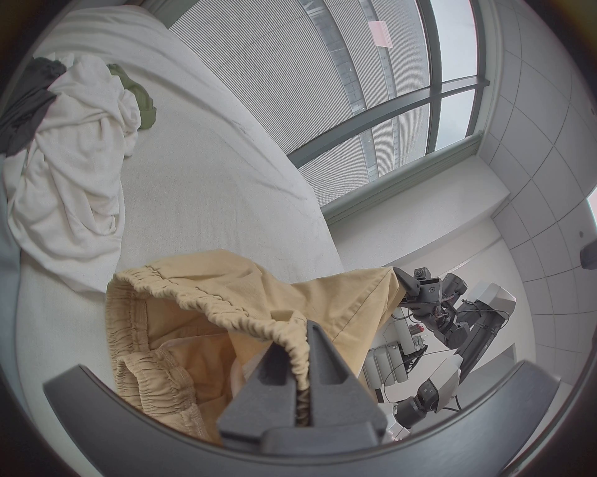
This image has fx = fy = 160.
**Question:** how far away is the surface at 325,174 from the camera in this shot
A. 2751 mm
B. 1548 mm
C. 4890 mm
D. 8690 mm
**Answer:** B

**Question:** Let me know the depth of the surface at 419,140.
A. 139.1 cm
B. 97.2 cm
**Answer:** A

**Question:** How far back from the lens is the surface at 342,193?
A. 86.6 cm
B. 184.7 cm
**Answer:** B

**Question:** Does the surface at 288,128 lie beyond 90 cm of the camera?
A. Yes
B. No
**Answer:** A

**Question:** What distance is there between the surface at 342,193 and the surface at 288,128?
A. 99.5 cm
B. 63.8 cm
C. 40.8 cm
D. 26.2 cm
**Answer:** A

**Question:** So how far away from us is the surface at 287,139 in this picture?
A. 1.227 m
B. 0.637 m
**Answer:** A

